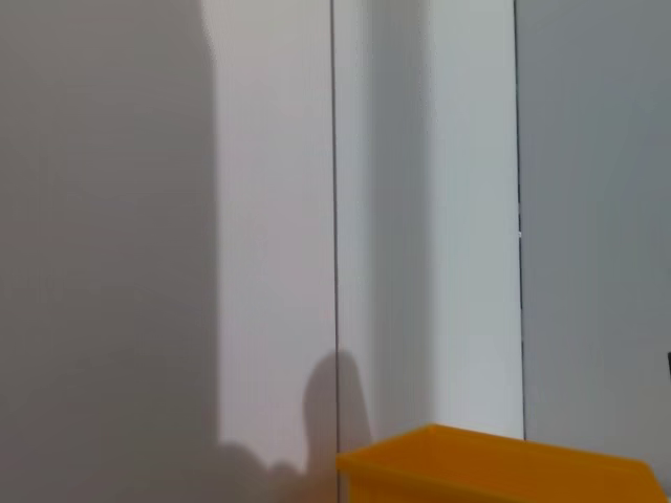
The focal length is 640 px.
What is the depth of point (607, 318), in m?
0.817
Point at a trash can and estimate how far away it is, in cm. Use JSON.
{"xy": [504, 471], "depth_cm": 52.3}
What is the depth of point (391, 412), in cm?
62.5
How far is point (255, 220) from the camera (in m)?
0.486
